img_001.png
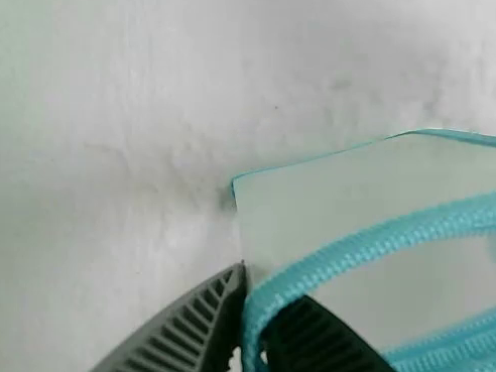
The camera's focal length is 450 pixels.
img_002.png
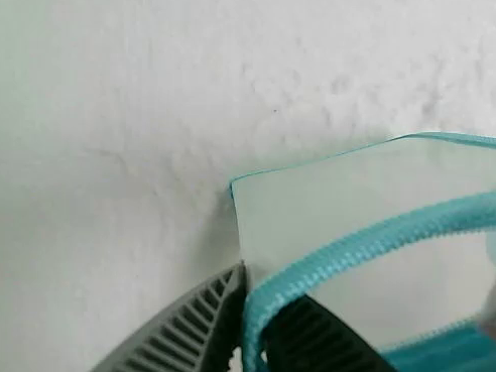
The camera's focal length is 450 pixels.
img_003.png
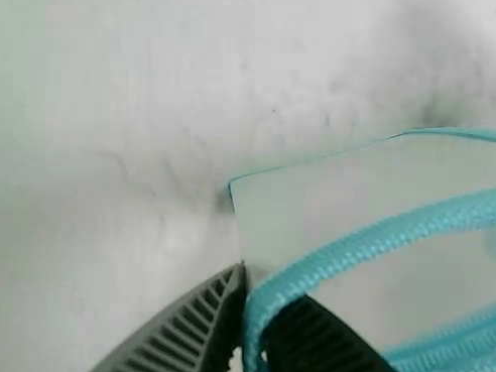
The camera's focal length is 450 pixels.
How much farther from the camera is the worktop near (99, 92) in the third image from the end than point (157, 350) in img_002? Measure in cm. 22.3
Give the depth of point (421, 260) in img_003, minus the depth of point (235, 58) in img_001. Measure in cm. -11.9
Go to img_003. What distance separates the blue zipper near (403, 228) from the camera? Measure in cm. 10.0
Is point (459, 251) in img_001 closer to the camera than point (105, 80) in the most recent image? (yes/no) Yes
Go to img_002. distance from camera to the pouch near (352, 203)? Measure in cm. 25.4
